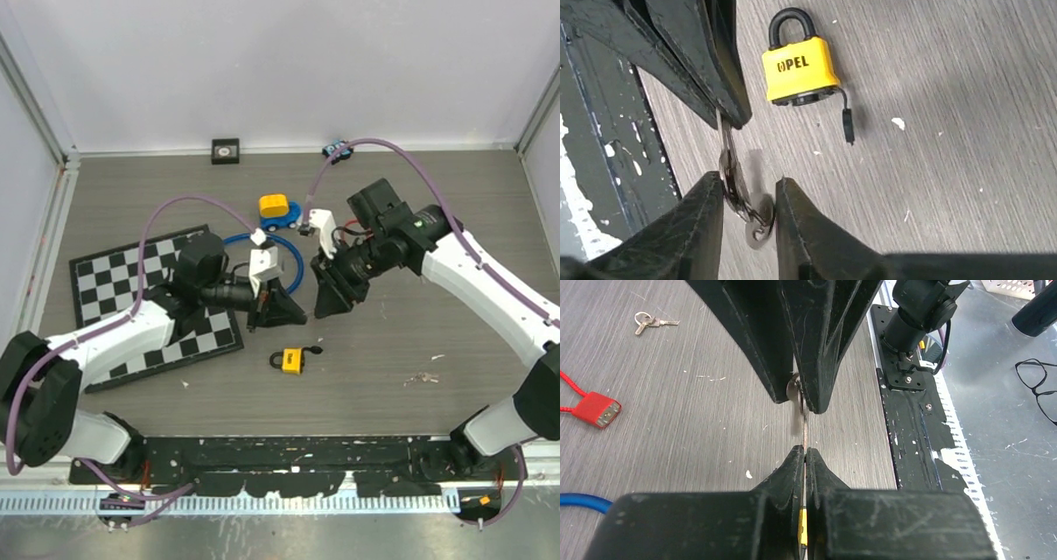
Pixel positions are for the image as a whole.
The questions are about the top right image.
is the padlock @ x=800, y=71 more right than the gripper fingers Answer: yes
How far away along the pointing direction is the padlock @ x=800, y=71 from the gripper fingertips? A rough figure will do. Tell me briefly. Answer: That'd be 137 millimetres.
